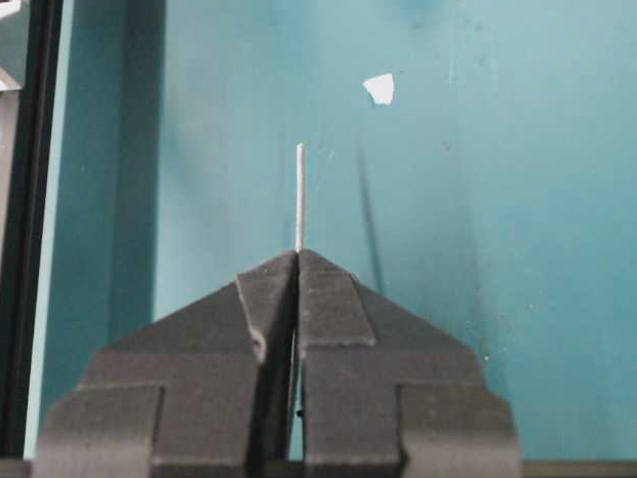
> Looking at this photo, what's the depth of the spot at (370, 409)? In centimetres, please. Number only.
7.2
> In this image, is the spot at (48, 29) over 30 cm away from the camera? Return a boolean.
False
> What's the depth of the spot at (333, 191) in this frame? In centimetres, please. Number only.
20.7
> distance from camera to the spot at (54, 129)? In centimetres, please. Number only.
22.1
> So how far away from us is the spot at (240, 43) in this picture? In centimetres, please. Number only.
22.5
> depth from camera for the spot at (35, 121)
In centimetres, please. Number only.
19.2
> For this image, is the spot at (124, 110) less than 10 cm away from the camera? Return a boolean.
False
